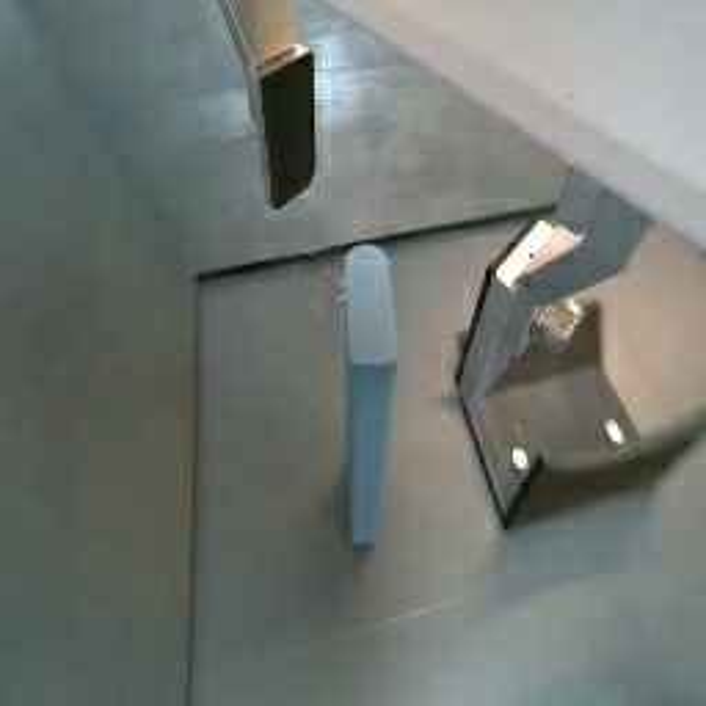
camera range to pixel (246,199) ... 0.394 metres.
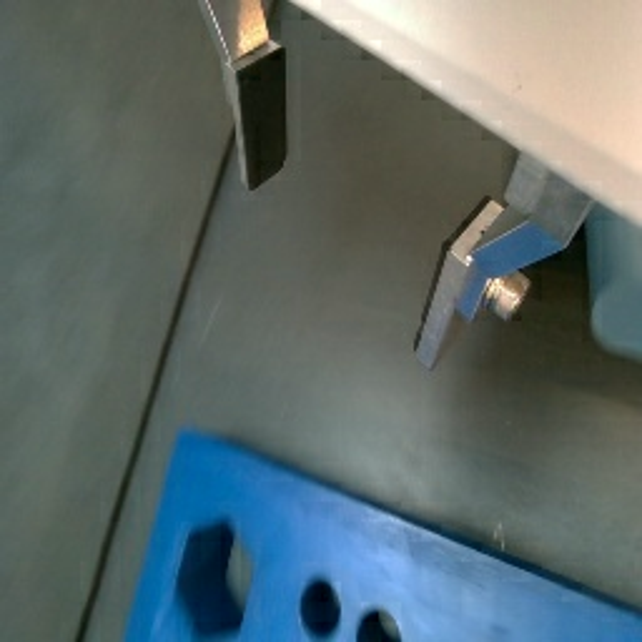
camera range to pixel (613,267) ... 0.115 metres.
